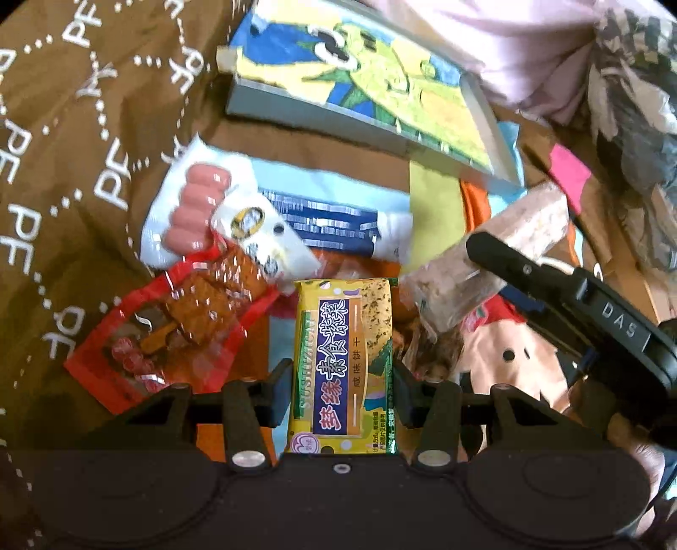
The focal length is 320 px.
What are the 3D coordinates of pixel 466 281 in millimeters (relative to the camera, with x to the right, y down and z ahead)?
(68, -6, 165)

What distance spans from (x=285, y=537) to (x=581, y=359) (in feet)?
0.628

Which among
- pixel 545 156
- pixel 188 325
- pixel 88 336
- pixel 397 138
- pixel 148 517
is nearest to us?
pixel 148 517

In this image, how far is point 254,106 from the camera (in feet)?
0.653

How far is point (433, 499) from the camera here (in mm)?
49

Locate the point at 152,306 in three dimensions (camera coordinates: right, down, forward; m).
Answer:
(-0.104, 0.008, 0.151)

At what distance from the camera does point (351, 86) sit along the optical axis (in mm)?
276

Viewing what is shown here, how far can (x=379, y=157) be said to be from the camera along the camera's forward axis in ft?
0.893

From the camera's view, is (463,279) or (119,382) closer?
(119,382)

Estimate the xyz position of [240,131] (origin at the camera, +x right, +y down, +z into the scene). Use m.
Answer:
(-0.082, -0.129, 0.223)

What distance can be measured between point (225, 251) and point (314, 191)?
0.305 feet

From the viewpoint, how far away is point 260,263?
19.7 centimetres

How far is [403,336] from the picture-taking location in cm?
24.1

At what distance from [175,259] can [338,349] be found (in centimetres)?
11.9

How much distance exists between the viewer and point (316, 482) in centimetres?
5.5

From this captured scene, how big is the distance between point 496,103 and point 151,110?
21.02 inches

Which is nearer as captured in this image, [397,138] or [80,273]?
[80,273]

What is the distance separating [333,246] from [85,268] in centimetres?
16.6

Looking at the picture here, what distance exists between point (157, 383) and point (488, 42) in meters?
0.604

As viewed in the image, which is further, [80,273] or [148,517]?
[80,273]

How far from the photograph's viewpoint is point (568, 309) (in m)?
0.121

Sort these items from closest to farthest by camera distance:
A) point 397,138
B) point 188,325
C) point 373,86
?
point 188,325
point 397,138
point 373,86

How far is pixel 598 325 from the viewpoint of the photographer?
0.350 feet
